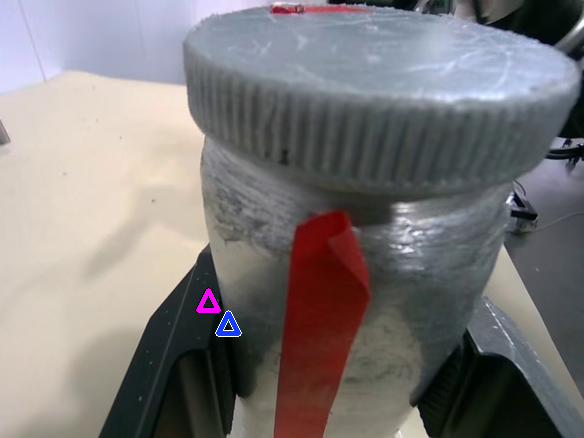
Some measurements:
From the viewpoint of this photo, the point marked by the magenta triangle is 65 millimeters away.
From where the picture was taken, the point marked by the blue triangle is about 64 millimeters away.
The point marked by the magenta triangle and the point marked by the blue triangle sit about 6 millimeters from each other.
